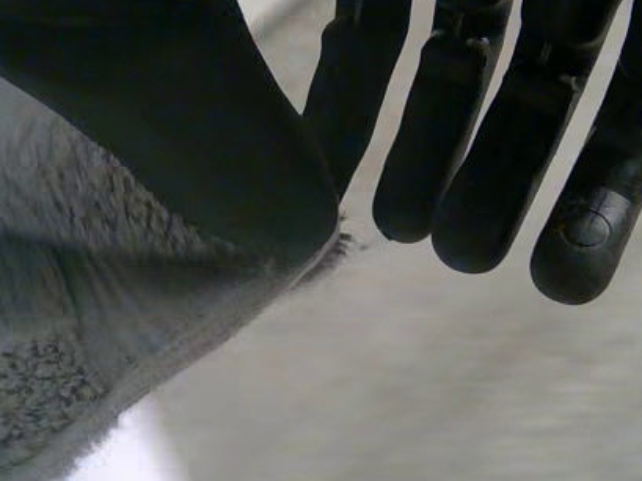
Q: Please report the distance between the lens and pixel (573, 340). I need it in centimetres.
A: 58.6
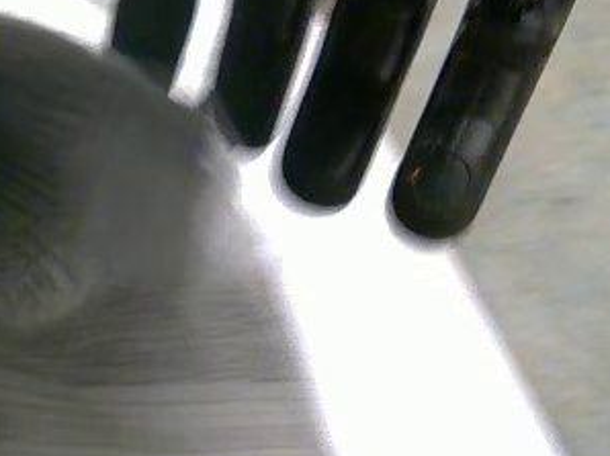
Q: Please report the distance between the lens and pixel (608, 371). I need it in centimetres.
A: 63.7
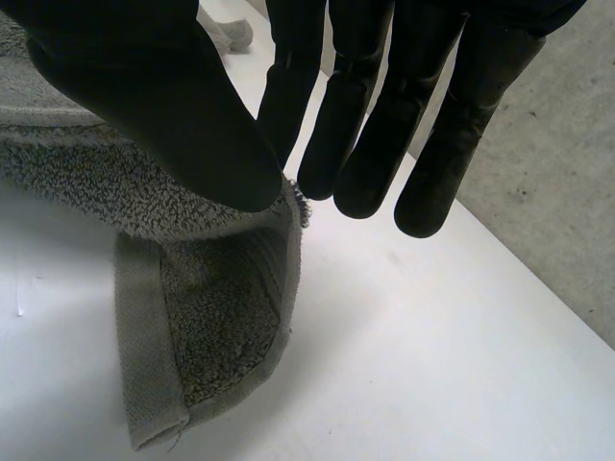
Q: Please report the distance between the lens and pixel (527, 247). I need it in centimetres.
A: 58.3
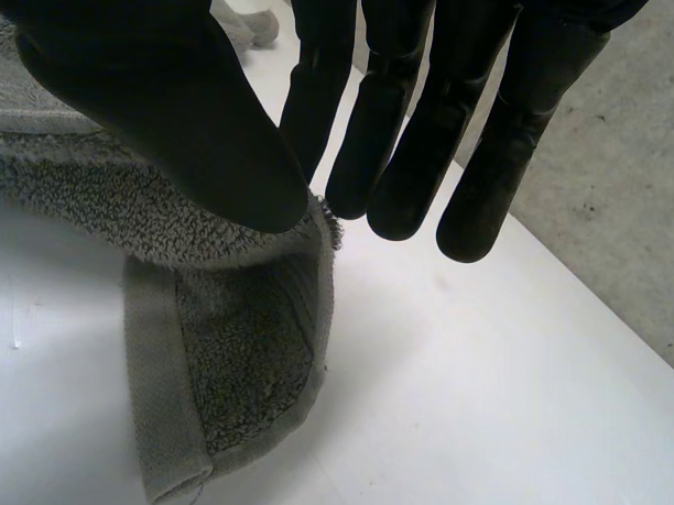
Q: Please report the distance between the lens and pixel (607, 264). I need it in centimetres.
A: 57.3
